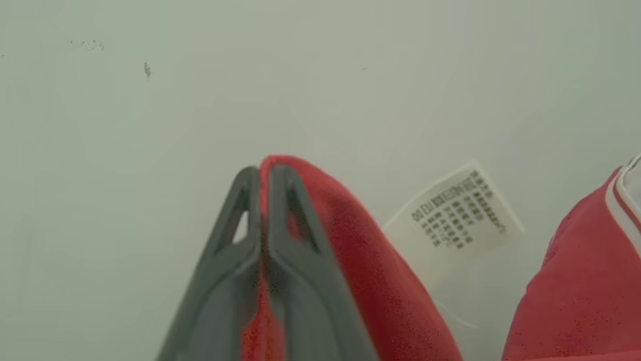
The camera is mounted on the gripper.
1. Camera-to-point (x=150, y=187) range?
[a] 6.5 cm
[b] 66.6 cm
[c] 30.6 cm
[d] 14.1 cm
[c] 30.6 cm
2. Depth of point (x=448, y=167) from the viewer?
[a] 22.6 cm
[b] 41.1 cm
[b] 41.1 cm
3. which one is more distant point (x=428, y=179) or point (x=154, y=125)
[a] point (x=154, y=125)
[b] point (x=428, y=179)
[b] point (x=428, y=179)
